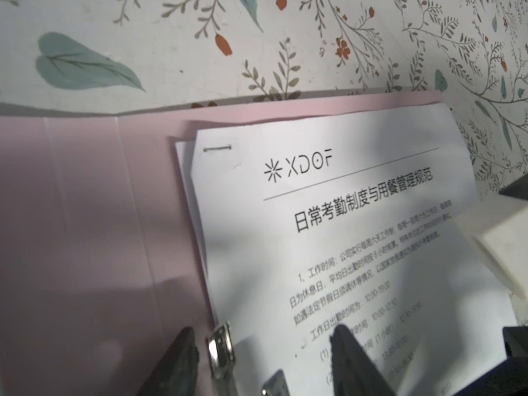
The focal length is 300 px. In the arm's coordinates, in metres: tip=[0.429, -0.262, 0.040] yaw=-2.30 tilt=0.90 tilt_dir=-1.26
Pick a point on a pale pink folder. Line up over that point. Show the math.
Pale pink folder: at (88, 266)
Spot straight below the gripper: (235, 335)
Offset right in the picture: about -0.050 m
Offset up in the picture: about 0.023 m
Picture right, in the arm's axes = (cos(yaw), sin(yaw)) = (cos(-2.30), sin(-2.30)) = (-0.666, -0.746)
Picture up, in the arm's axes = (-sin(yaw), cos(yaw)) = (0.746, -0.666)
Move = offset right * picture right + offset up * picture up = -0.050 * (-0.666, -0.746) + 0.023 * (0.746, -0.666) = (0.050, 0.022) m
Target = tip + move = (0.429, -0.262) + (0.050, 0.022) = (0.479, -0.240) m
Length of the move = sqrt(0.050^2 + 0.022^2) = 0.055 m
Lined up to begin with (within 0.02 m)? 0.055 >= 0.02, so no
